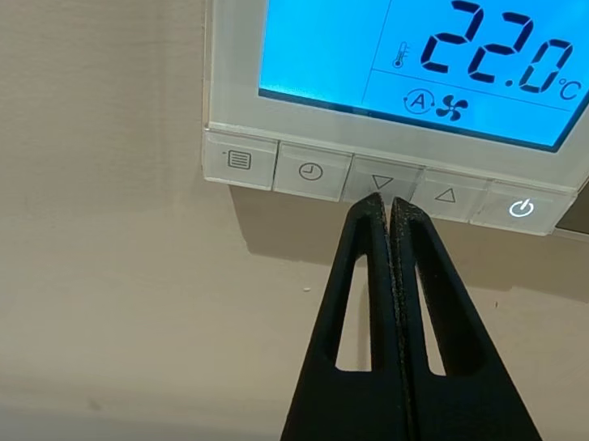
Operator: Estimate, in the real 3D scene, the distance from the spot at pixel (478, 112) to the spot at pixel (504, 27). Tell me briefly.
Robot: I'd say 0.018 m.
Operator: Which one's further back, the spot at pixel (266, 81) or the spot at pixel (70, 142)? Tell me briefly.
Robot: My answer is the spot at pixel (70, 142).
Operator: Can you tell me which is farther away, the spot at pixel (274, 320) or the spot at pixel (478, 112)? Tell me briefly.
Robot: The spot at pixel (274, 320), it's more distant.
